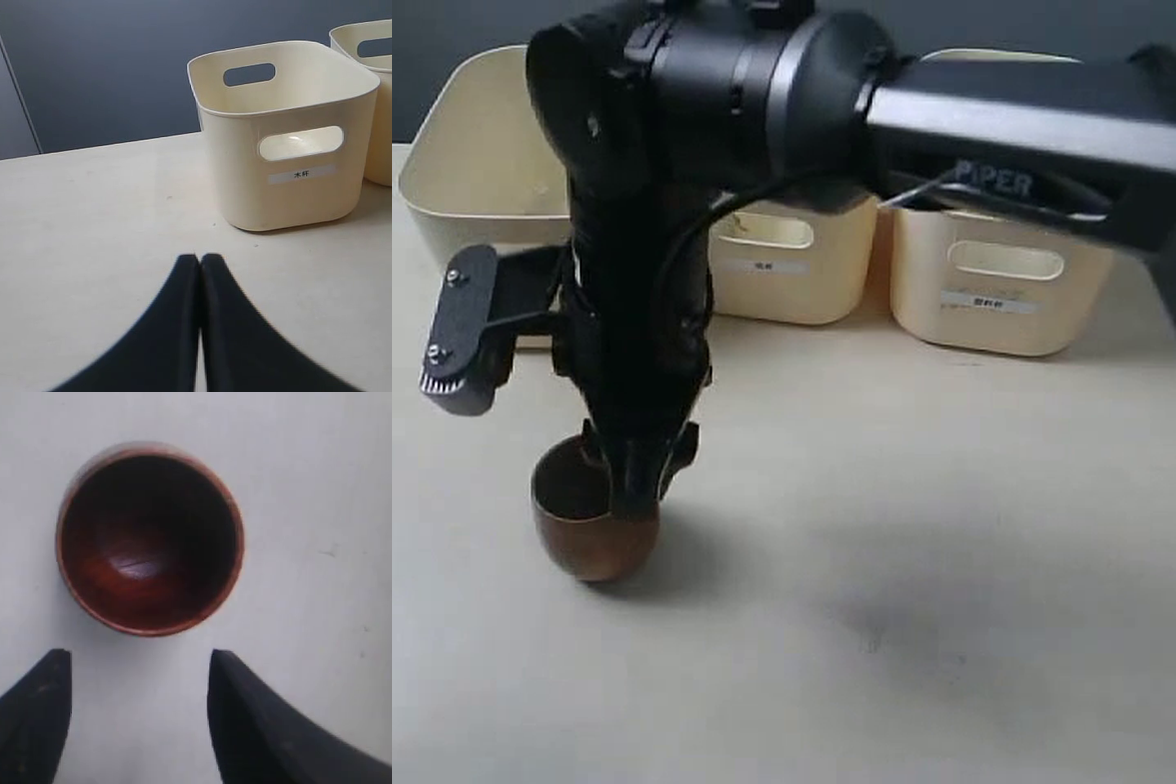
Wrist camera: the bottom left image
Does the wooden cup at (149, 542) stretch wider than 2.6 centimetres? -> yes
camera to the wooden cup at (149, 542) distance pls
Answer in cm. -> The camera is 20.3 centimetres from the wooden cup at (149, 542).
